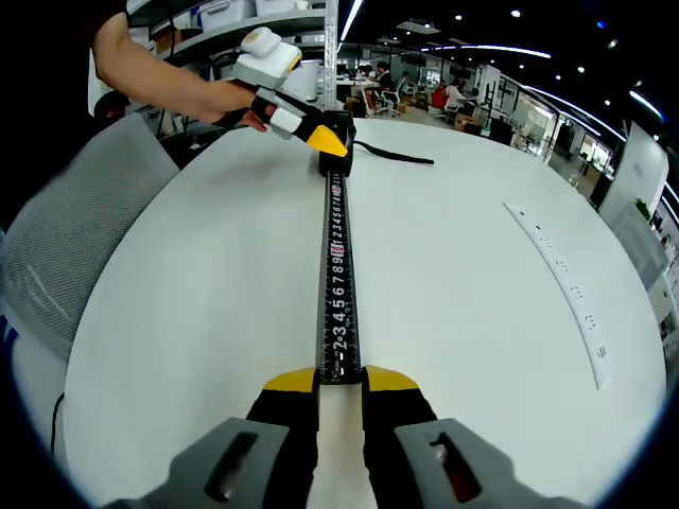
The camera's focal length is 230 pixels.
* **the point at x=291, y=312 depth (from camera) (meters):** 0.151
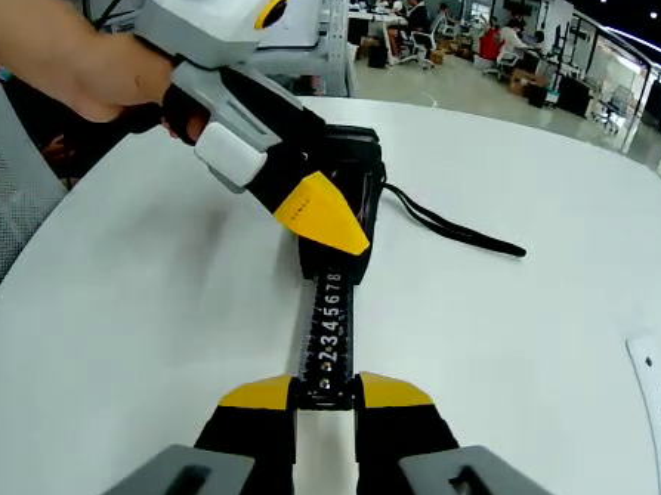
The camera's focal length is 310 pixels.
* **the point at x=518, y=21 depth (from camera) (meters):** 3.751
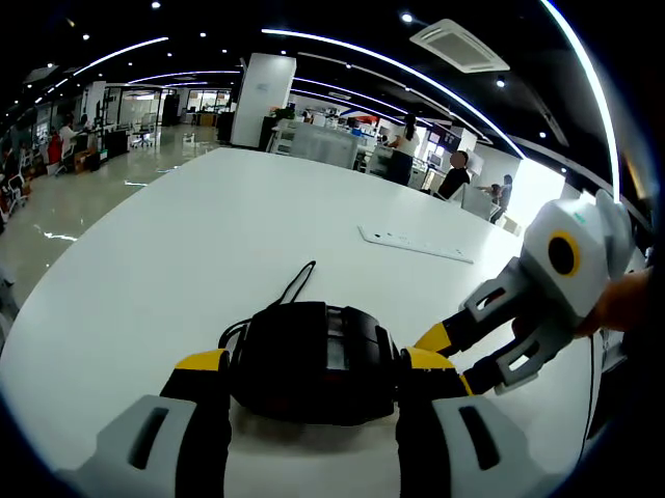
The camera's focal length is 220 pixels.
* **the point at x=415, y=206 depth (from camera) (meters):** 0.661
